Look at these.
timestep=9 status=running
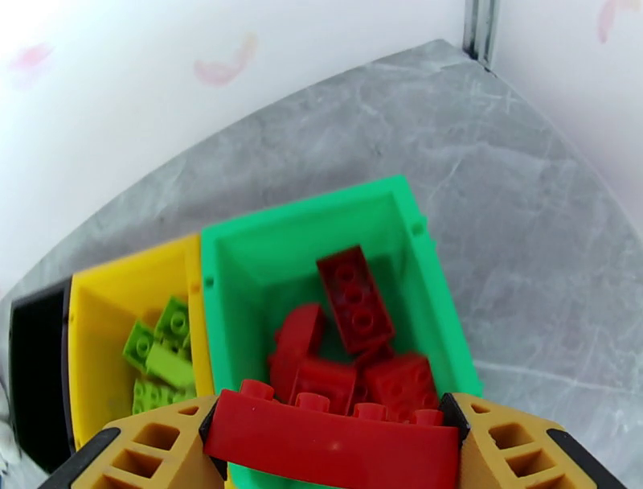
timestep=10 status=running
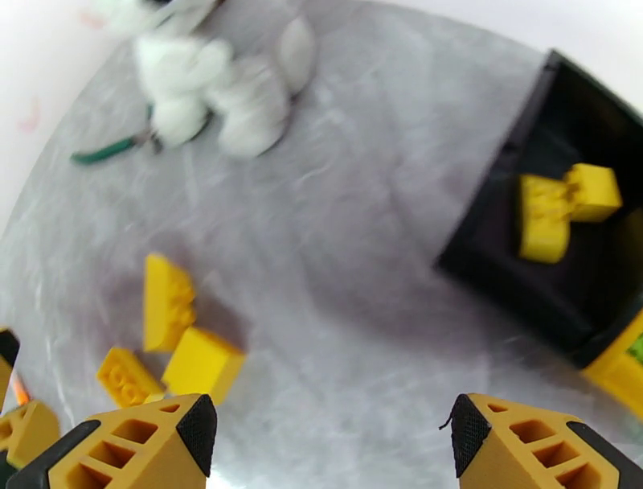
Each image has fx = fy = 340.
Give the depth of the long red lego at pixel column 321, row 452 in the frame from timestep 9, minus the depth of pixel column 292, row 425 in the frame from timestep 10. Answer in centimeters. -12.5 cm
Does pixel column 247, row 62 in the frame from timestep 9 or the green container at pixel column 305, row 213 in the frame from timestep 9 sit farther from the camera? Pixel column 247, row 62 in the frame from timestep 9
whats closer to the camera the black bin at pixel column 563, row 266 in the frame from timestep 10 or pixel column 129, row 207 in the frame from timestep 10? The black bin at pixel column 563, row 266 in the frame from timestep 10
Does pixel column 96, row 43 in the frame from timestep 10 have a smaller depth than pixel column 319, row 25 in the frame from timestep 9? No
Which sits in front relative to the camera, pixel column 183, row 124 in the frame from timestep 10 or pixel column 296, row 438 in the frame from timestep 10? Pixel column 296, row 438 in the frame from timestep 10
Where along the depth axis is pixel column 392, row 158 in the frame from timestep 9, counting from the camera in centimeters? 28.2 cm
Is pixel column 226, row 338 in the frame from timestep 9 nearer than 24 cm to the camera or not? Yes
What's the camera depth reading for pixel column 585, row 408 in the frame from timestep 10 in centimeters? 16.2 cm
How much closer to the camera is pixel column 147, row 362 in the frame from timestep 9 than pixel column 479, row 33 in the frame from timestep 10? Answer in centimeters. 7.7 cm
